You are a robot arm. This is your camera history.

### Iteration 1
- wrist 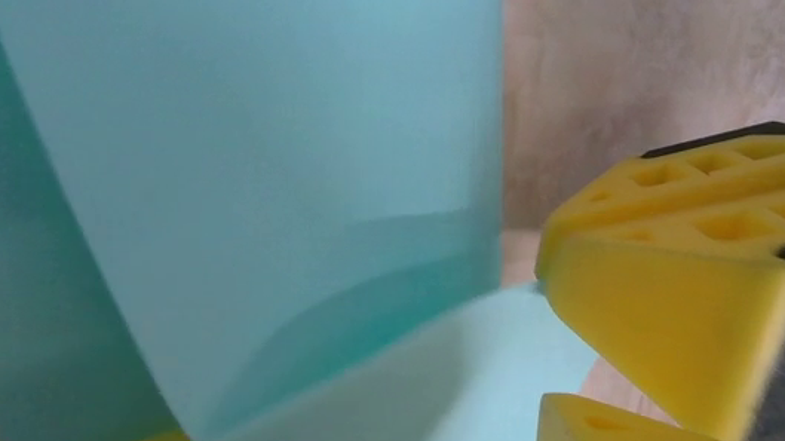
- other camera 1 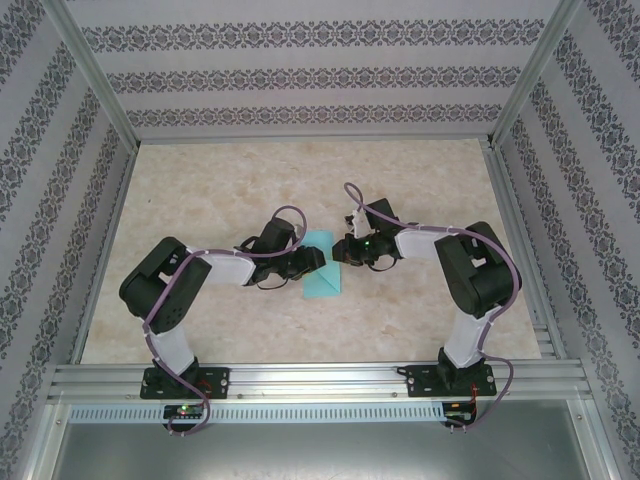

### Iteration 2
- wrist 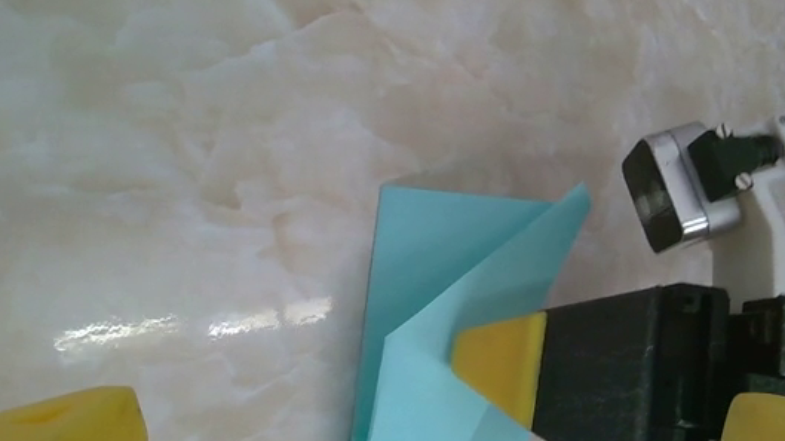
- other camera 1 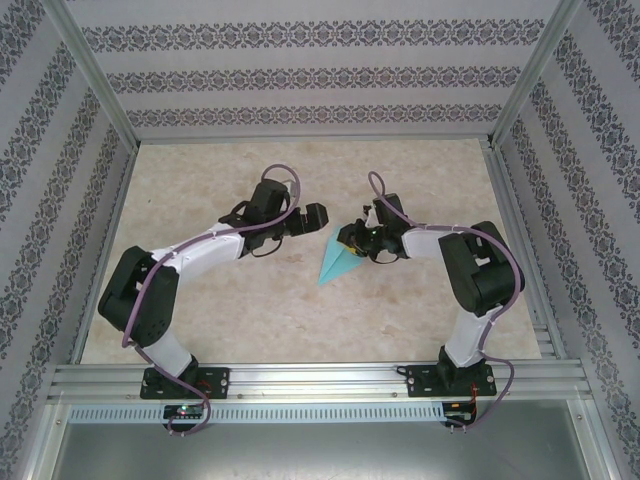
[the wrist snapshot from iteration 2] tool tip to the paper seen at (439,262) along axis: 14cm
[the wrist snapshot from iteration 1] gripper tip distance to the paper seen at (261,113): 5cm
